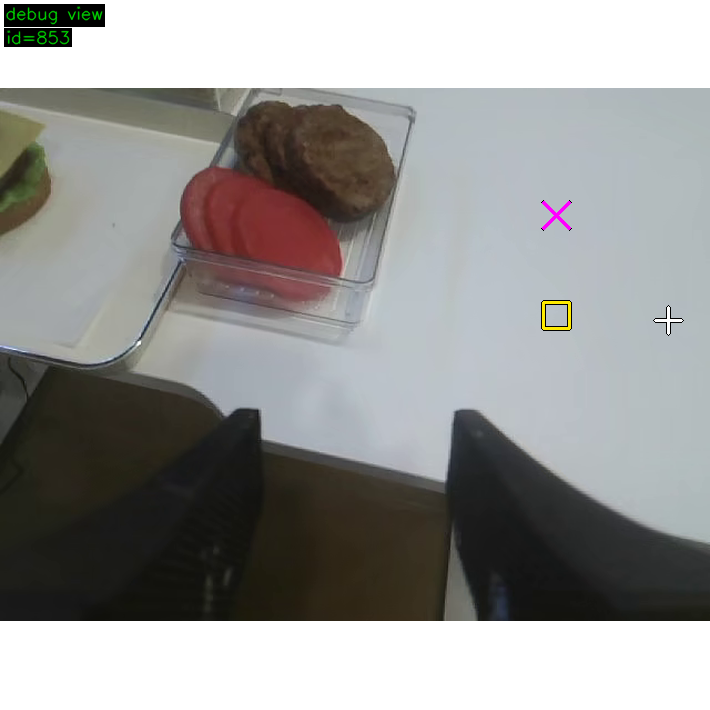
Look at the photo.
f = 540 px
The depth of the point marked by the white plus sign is 399mm.
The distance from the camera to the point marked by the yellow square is 395mm.
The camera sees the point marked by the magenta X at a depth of 454mm.
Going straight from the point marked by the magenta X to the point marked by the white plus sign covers 122mm.
